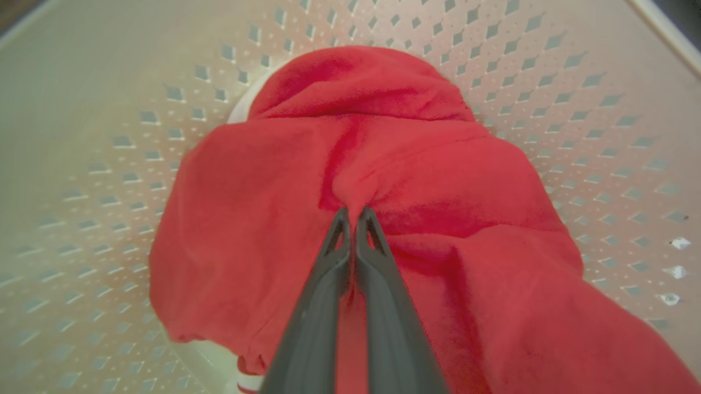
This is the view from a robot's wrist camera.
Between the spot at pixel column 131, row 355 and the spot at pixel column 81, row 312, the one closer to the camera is the spot at pixel column 81, row 312.
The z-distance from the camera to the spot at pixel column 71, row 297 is 11.8 centimeters.
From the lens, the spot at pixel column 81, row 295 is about 12.3 centimeters away.
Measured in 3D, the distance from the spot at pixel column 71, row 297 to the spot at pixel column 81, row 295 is 0.5 centimeters.
